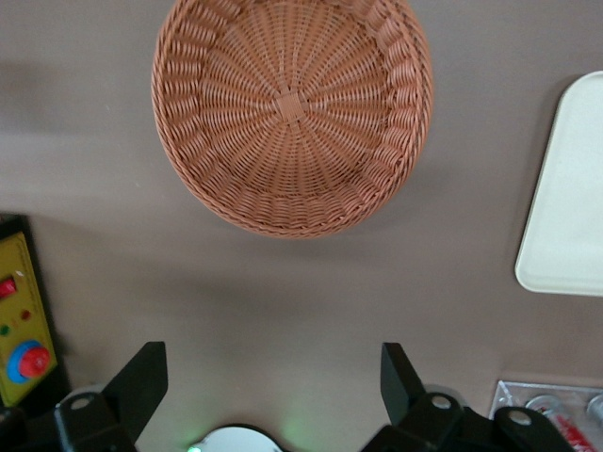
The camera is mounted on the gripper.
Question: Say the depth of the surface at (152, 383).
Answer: Depth: 13 centimetres.

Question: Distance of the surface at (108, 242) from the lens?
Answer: I'd say 52 centimetres.

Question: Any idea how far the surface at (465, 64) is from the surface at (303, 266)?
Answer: It's about 31 centimetres.

